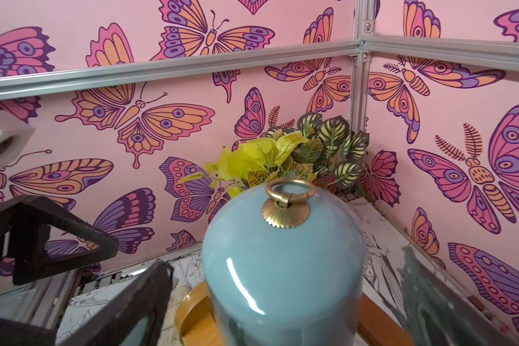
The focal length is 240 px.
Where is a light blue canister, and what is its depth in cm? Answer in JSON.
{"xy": [283, 277], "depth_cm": 8.8}
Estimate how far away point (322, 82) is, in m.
0.605
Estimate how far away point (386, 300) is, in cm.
43.9
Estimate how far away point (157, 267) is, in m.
0.087
